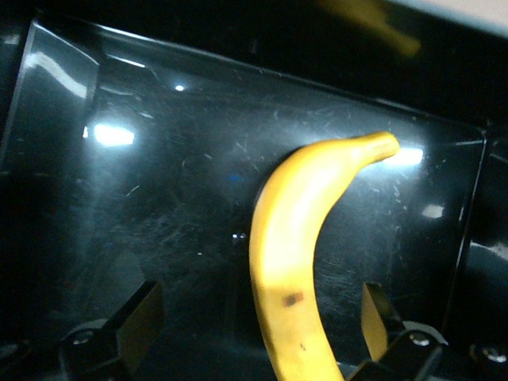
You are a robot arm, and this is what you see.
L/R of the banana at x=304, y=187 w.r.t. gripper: Right.
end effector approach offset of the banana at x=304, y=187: 0.9 inches.
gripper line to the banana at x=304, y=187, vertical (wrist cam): 2.1 inches up.
